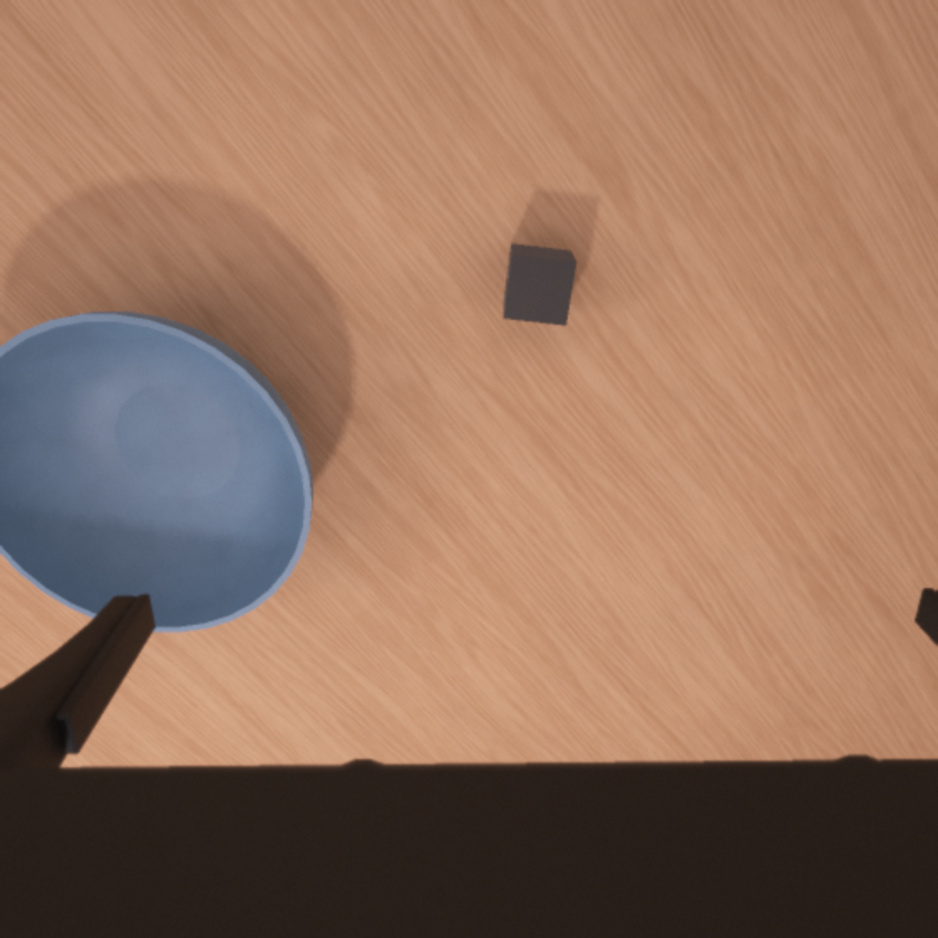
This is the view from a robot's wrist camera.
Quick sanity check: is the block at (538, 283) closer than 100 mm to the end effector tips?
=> Nope.
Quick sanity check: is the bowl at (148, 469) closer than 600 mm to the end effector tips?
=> Yep.
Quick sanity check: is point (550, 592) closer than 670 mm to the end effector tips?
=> Yep.
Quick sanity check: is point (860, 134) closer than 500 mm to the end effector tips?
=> Yep.
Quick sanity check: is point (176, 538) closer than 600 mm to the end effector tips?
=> Yep.
